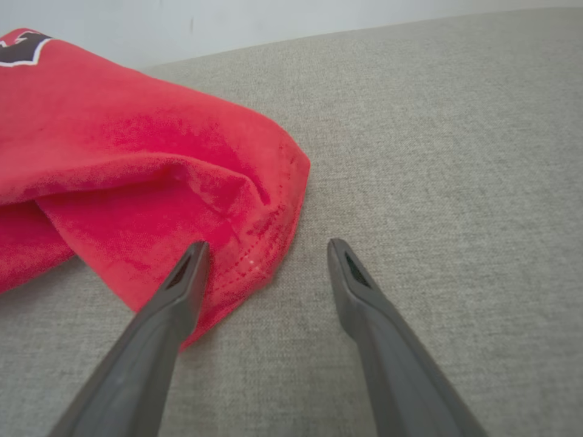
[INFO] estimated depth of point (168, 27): 17.7 inches.
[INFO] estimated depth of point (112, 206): 4.7 inches.
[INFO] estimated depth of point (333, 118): 7.0 inches.
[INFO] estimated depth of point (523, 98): 6.8 inches.
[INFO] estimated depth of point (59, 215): 4.3 inches.
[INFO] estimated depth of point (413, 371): 2.4 inches.
